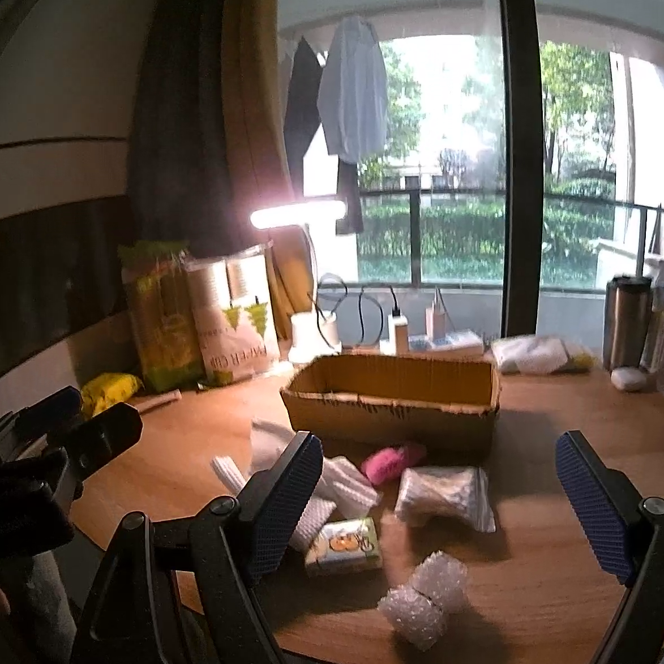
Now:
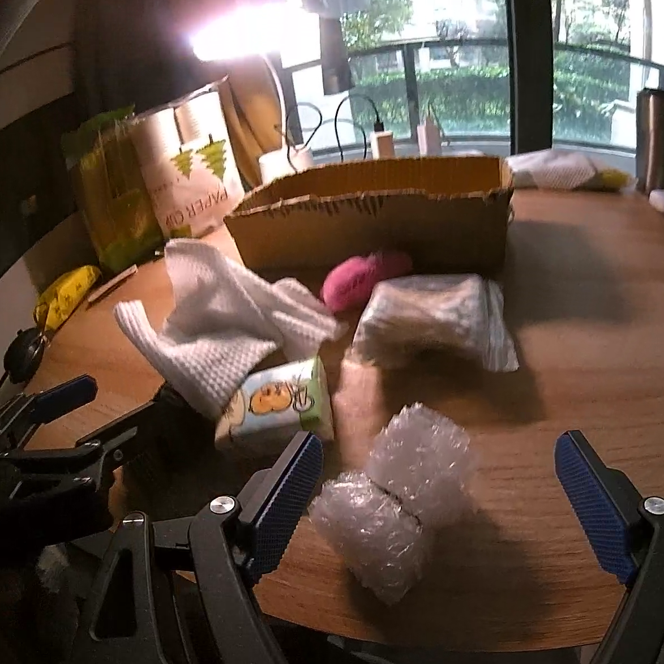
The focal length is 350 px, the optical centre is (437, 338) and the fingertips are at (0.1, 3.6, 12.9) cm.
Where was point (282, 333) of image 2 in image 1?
[340, 497]
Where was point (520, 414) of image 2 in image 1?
[495, 555]
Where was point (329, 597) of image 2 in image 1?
[384, 653]
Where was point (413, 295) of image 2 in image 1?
[431, 482]
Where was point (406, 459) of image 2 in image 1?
[434, 579]
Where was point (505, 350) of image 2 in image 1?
[488, 518]
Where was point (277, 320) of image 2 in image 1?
[337, 488]
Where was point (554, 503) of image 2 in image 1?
[514, 603]
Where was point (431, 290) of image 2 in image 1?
[442, 479]
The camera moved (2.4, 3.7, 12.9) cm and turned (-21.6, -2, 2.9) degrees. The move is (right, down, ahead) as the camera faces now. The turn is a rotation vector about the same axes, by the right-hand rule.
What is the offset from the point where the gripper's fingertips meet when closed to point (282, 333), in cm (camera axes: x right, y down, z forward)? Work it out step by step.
In image 1: (340, 497)
Lens distortion: significant, but it mostly cancels in the depth
Without the rotation = (340, 497) rotated by (21.6, 2, -2.9) degrees = (365, 359)
Shift in x = 365 - 282 = 83 px
Pixels from centre = 365 - 437 = -72 px
Depth = (focal length × move right - pixels from centre × move ahead) / shift = (350 × 2.4 - (-72) × 12.9) / 83 = (840 - (-928.8)) / 83 = 1768.8 / 83 = 21.3 cm
Right of the camera ≈ -10.1 cm
Down from the camera ≈ -0.3 cm
From the fingertips = (right, down, depth) - fingertips = (-10.1, -0.3, 21.3) - (0.1, 3.6, 12.9) = (-10.2, -3.9, 8.4) cm
Between the fingers? no
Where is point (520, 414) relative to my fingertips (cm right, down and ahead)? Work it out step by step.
In image 1: (495, 555)
Lens distortion: too large to triangulate
Depth by eye ≈ 17.6 cm
Right of the camera ≈ 4.3 cm
Down from the camera ≈ 4.0 cm
From the fingertips = (right, down, depth) - fingertips = (4.3, 4.0, 17.6) - (0.1, 3.6, 12.9) = (4.2, 0.4, 4.7) cm
Between the fingers? no
